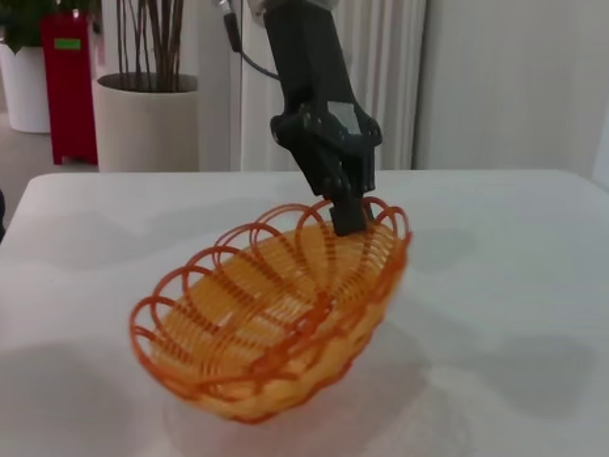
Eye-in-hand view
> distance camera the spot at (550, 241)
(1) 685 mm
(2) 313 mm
1
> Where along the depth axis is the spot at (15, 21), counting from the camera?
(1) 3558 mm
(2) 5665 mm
1
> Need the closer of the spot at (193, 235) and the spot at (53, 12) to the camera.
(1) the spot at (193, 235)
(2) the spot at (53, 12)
1
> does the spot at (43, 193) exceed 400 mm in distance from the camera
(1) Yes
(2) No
1
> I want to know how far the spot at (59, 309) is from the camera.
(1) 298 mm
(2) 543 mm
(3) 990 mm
2
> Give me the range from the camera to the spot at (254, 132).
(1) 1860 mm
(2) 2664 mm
1
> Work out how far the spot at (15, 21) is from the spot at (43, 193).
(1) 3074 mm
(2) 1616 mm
1
